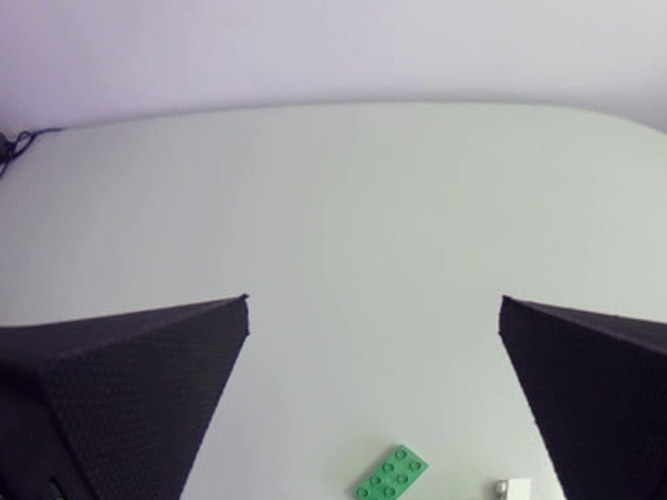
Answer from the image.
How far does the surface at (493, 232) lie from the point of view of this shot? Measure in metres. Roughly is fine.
Its depth is about 0.45 m.
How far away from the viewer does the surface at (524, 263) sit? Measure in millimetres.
Somewhere near 420 mm.
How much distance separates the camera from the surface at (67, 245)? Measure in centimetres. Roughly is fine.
I'd estimate 57 cm.
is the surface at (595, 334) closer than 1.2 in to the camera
no
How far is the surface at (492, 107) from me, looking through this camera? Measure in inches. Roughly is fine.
About 22 in from the camera.
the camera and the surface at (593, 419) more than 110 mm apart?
no
